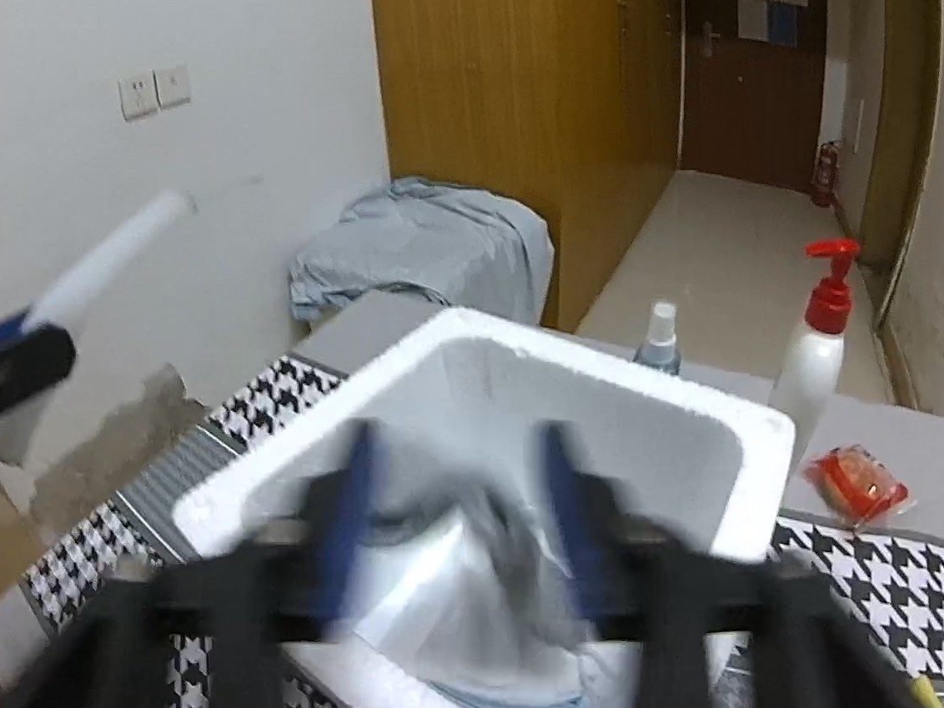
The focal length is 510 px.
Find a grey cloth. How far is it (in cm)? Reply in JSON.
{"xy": [449, 244], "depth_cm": 126.8}
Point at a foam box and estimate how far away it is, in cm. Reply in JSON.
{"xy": [699, 459], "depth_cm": 18.7}
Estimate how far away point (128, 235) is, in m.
0.129
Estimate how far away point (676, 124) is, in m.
3.135
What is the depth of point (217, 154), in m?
1.067
